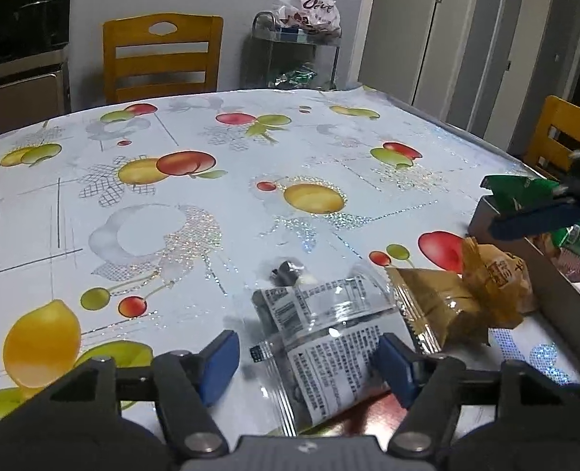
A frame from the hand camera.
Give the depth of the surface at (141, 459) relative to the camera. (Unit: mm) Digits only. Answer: 48
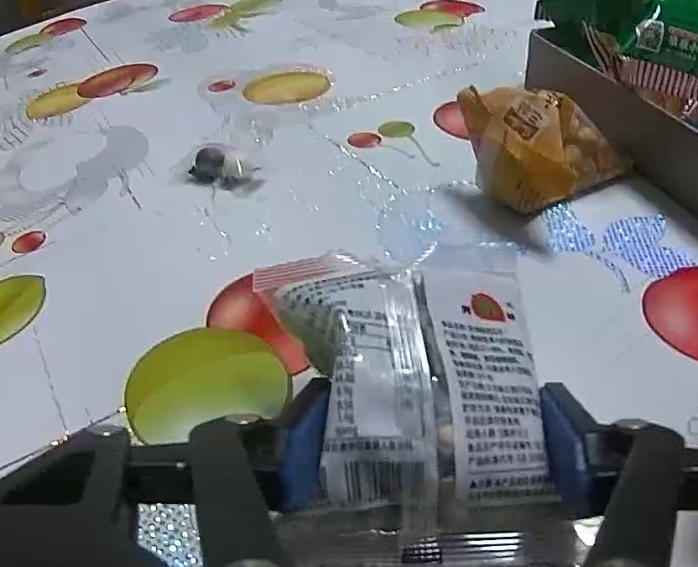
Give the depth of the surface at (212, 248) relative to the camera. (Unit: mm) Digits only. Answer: 251
